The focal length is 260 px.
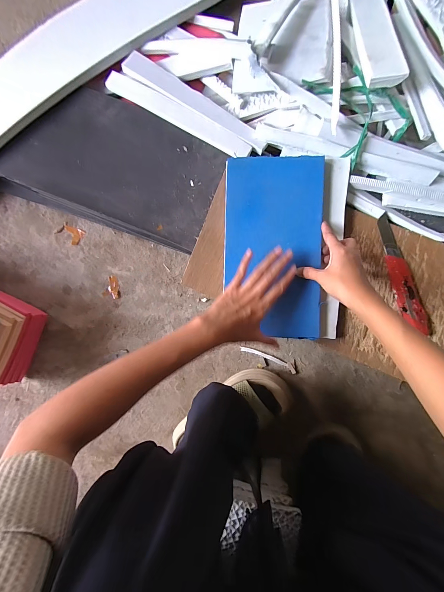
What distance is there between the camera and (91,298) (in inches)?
21.09

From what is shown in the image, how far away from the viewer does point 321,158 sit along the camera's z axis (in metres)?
0.408

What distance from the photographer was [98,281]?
1.774ft

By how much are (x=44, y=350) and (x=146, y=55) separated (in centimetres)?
59.0

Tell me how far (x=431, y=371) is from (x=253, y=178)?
0.344 metres

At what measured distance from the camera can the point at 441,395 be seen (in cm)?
23.3

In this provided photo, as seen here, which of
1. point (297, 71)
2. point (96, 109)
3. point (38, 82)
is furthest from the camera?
point (38, 82)

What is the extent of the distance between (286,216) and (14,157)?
50.2cm

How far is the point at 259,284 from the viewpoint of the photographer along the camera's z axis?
1.244 feet

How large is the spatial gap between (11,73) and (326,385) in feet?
2.757

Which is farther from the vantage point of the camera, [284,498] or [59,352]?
[59,352]

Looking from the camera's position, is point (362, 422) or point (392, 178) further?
point (362, 422)

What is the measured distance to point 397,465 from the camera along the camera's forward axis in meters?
0.484

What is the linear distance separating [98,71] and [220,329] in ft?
1.685

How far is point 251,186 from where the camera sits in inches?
16.48

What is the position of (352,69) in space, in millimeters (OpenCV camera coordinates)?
(204, -354, 409)

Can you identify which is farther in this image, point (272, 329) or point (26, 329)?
point (26, 329)

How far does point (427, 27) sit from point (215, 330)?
58.8cm

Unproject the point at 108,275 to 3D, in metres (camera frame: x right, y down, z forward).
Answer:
(-0.234, -0.043, 0.539)

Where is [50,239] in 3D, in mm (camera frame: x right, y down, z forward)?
(-355, -116, 543)

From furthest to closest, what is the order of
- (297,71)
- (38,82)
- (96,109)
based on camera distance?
(38,82) → (96,109) → (297,71)

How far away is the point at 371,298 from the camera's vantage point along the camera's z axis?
303mm

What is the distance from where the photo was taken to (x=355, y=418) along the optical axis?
1.646 feet
